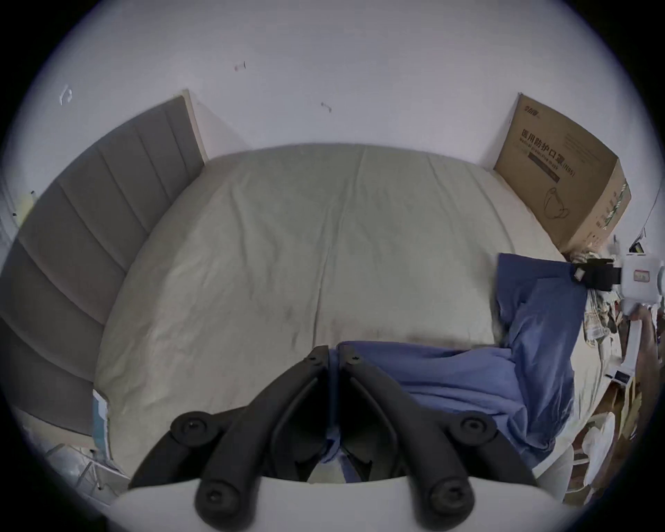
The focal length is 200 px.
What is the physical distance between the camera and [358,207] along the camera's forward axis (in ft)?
1.50

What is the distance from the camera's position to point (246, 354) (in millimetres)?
262

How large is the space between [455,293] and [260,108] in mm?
917

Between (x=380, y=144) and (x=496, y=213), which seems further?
(x=380, y=144)

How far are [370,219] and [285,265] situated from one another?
0.707 feet

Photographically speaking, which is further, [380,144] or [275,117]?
[380,144]

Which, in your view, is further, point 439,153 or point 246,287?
point 439,153

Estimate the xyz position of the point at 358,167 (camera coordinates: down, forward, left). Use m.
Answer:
(-0.326, 0.590, -0.083)

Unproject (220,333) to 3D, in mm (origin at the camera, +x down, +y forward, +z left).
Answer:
(108, 279, 184)

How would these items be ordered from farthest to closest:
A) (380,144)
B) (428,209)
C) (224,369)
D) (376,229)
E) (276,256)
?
(380,144) → (428,209) → (376,229) → (276,256) → (224,369)

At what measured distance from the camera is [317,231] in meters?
0.41

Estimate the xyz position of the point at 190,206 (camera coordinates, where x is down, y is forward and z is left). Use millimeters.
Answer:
(-190, 498, 449)

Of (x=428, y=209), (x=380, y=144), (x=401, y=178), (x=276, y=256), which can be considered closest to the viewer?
(x=276, y=256)

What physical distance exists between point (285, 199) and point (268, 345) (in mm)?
358

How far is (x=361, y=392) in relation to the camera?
0.228ft

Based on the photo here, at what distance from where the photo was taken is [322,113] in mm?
641

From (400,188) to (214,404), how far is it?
649 mm

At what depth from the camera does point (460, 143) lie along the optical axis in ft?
2.27

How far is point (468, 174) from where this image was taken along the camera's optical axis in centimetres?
64.1

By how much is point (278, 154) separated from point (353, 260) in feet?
1.91

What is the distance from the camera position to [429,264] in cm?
36.2

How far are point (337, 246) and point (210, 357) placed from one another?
1.000 feet

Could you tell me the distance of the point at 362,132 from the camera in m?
0.71
